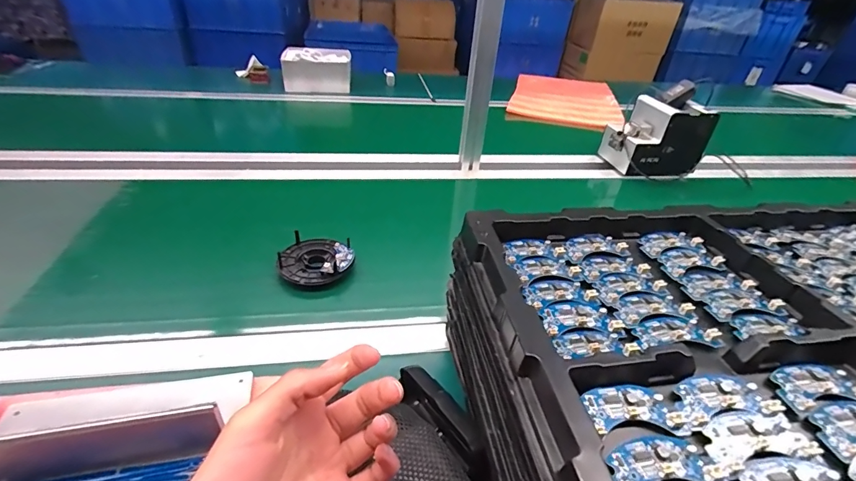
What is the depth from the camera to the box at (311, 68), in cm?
127.1
